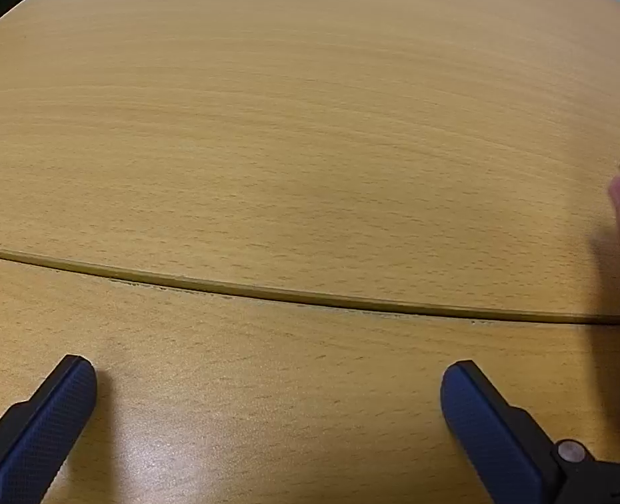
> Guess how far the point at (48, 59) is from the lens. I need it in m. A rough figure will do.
0.21 m
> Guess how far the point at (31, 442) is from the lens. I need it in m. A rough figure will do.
0.07 m
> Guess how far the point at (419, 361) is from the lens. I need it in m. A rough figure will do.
0.12 m
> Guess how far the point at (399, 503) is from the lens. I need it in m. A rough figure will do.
0.10 m
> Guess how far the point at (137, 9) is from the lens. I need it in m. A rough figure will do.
0.25 m
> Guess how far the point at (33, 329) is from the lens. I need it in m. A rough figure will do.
0.12 m
